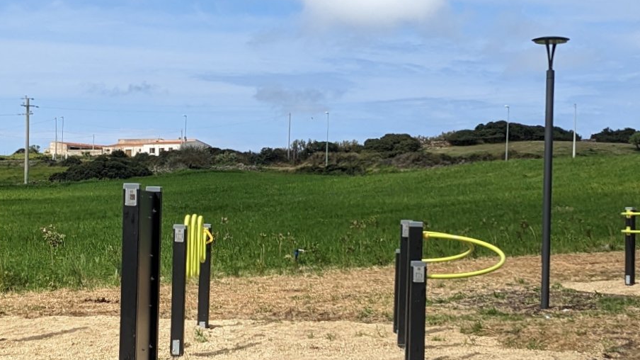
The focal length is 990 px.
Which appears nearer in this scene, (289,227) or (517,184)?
(289,227)

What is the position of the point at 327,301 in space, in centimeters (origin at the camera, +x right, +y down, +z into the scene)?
(8, 133, 1086)

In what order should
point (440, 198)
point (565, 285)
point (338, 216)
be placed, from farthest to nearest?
1. point (440, 198)
2. point (338, 216)
3. point (565, 285)

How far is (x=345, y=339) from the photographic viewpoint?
26.9ft

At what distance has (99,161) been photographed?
7172cm

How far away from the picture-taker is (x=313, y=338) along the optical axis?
26.8ft

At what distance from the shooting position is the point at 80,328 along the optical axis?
852 centimetres

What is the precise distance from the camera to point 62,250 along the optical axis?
670 inches

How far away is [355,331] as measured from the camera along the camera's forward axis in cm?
869

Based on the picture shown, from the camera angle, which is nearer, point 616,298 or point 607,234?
point 616,298

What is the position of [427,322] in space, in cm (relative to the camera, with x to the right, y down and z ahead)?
(100, 133, 930)

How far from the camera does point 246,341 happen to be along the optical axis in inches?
315

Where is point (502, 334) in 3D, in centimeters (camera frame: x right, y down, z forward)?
(156, 133, 854)

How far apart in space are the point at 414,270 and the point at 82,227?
19.9 m

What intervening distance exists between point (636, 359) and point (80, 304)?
5.79 m

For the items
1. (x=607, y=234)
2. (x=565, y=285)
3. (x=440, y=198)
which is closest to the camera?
(x=565, y=285)

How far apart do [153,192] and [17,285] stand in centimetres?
694

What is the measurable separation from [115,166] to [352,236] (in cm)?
5393

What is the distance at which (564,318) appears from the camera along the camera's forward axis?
31.2 feet

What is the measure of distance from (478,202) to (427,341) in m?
26.6

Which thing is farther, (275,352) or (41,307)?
(41,307)

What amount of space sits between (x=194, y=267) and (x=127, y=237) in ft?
10.9

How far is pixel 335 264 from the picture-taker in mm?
15307
